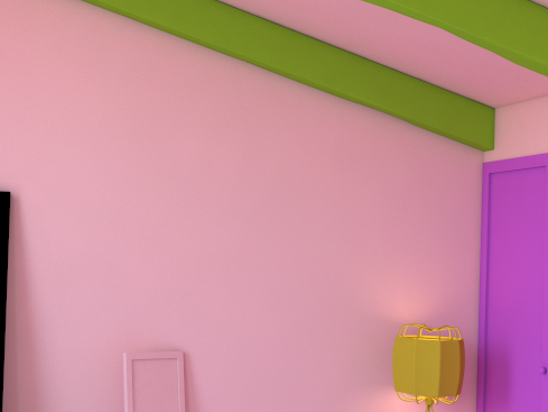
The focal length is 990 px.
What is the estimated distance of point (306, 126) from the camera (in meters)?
6.48

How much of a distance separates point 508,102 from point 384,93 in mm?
811

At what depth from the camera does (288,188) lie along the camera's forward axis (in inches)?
253

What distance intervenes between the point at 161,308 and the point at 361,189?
154 cm

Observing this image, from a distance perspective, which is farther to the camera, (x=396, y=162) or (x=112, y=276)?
(x=396, y=162)

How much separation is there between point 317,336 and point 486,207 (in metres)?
1.47

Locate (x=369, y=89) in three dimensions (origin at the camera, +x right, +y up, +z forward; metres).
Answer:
(0.62, 0.76, 6.49)

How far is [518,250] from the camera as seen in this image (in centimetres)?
645

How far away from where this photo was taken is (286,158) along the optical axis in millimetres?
6426

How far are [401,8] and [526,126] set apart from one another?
204 centimetres

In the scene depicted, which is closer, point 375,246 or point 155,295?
point 155,295

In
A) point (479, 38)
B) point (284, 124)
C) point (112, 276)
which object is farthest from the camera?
point (284, 124)

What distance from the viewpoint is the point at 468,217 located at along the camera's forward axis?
6.83 meters

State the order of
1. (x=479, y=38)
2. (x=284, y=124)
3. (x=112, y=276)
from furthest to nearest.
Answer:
(x=284, y=124), (x=112, y=276), (x=479, y=38)

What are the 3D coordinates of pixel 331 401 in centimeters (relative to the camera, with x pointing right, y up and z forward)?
(37, -127, 646)

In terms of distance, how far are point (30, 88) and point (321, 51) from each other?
1843mm

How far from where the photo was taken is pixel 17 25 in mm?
5915

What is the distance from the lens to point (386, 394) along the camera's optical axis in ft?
21.6

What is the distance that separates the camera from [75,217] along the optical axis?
5982 millimetres

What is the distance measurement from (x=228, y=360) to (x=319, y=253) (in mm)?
919

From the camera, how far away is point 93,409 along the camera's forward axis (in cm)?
597

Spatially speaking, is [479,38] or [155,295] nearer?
[479,38]

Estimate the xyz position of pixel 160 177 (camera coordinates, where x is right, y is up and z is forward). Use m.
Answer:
(-0.70, 0.17, 6.16)
